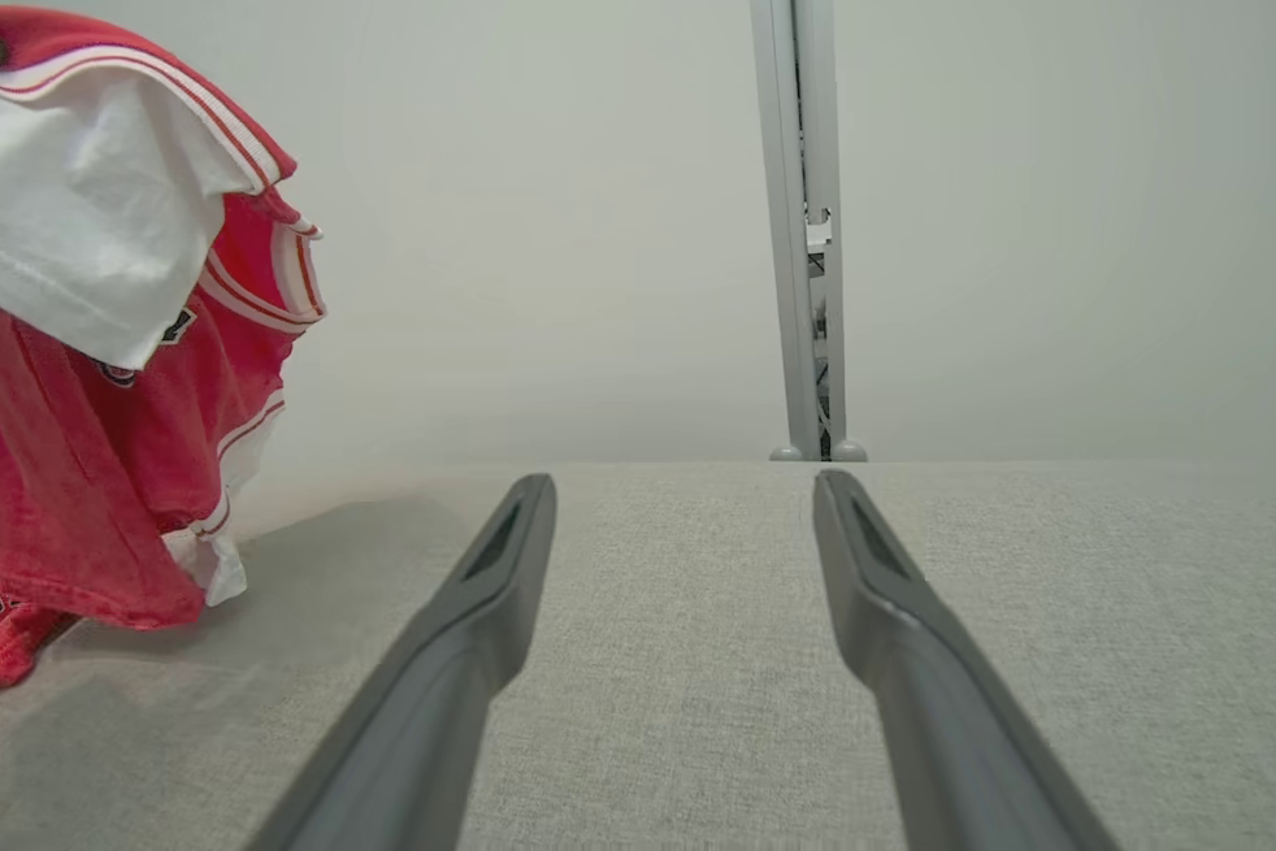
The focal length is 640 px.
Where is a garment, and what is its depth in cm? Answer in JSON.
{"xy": [118, 238], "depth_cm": 23.0}
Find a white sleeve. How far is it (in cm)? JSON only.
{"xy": [78, 179], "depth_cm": 21.8}
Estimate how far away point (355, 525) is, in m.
0.455
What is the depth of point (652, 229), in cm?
68.5
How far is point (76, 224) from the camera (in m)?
0.221
